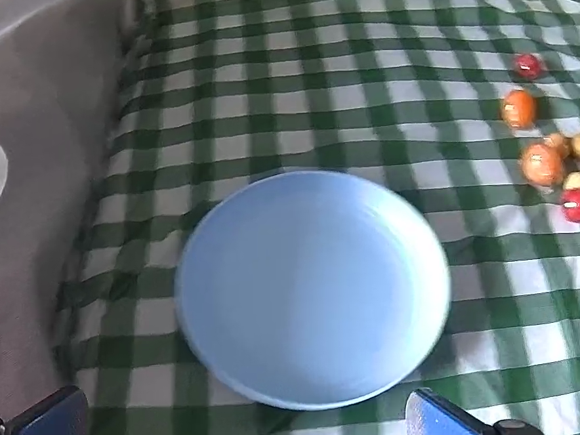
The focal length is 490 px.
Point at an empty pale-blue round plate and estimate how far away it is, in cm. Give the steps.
Location: (311, 289)
Edges: (174, 290), (451, 290)
Apparent span = 451 - 174 = 277 px
Physical span ≈ 20.3 cm
Depth = focal length * physical span / apparent span = 490 * 20.3 / 277 = 35.9 cm
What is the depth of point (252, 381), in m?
0.324
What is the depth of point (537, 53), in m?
0.486
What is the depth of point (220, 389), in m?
0.338
